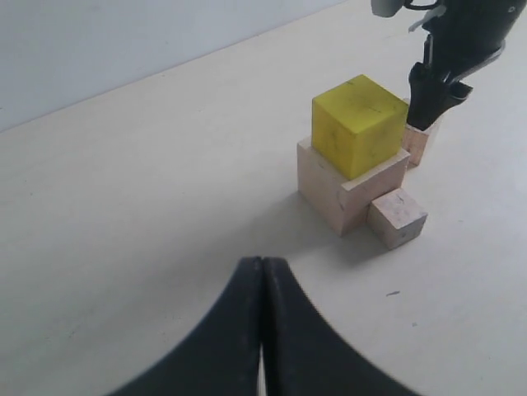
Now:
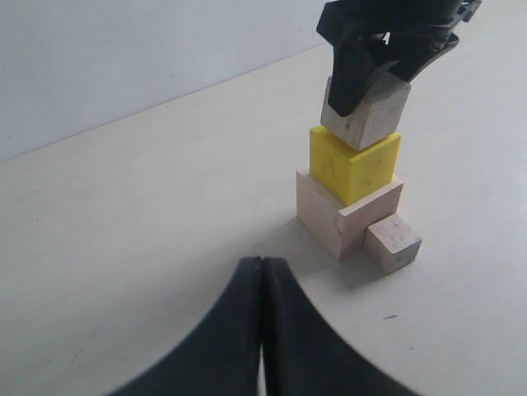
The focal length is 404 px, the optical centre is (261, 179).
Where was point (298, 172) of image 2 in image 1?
[299, 145]
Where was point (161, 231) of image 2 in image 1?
[158, 206]
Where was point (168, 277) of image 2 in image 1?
[165, 253]
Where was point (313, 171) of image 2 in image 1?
[315, 143]
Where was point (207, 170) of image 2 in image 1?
[205, 142]
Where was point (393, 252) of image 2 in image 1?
[397, 228]
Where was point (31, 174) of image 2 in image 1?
[23, 147]
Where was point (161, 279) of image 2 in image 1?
[159, 255]
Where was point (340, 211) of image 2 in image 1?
[343, 185]
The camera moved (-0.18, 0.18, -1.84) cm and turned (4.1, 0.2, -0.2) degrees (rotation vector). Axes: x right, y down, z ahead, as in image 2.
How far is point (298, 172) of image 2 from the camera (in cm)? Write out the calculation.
In image 1: (299, 145)
Lens distortion: small
Without the rotation = (299, 145) rotated by (-4.1, -0.2, 0.2) degrees = (298, 174)
Parallax in y = 174 - 172 = 2 px, too small to triangulate
Depth by eye ~ 43.6 cm
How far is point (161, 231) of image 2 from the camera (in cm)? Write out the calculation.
In image 1: (158, 206)
Lens distortion: small
Without the rotation = (158, 206) rotated by (-4.1, -0.2, 0.2) degrees = (156, 235)
Parallax in x = 156 - 161 = -5 px, too small to triangulate
Depth by eye ~ 49.2 cm
